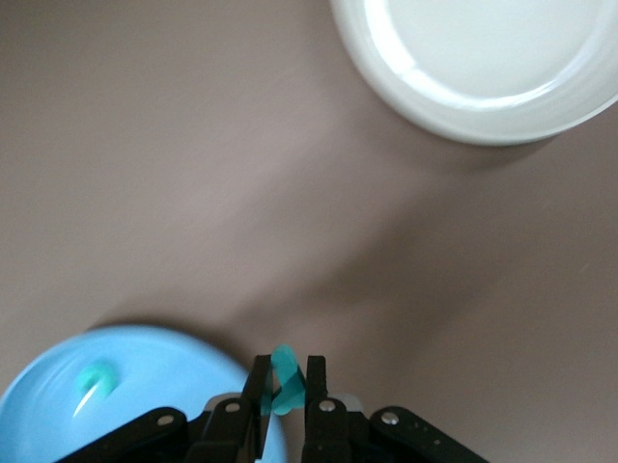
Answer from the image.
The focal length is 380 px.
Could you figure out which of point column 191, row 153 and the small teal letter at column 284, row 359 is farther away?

point column 191, row 153

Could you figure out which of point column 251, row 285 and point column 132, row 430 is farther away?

point column 251, row 285

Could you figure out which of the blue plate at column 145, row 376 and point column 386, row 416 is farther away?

the blue plate at column 145, row 376

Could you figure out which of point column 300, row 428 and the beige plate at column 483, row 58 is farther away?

point column 300, row 428

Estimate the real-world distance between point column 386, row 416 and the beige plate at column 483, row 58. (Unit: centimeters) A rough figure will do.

approx. 22 cm

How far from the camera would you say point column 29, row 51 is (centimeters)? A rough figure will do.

approx. 24 cm

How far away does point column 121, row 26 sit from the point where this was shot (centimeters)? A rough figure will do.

approx. 23 cm

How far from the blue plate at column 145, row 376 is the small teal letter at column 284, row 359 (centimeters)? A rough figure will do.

approx. 16 cm

